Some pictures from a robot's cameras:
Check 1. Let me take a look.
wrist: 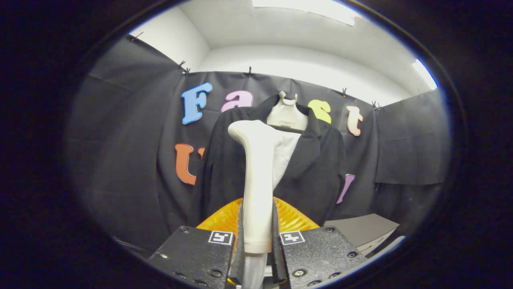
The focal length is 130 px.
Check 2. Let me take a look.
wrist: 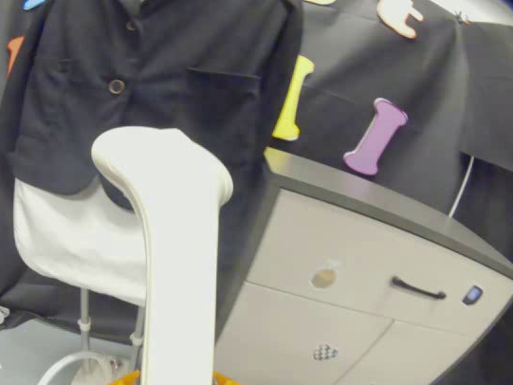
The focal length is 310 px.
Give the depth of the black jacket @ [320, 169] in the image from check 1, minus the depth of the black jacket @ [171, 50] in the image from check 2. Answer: -0.066 m.
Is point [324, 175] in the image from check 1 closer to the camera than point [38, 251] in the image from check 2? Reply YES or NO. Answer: YES.
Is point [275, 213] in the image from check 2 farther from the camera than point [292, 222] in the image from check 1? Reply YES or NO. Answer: YES.
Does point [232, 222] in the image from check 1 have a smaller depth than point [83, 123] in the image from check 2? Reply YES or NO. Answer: YES.
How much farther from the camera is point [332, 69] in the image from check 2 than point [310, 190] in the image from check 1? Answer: 0.567 m.
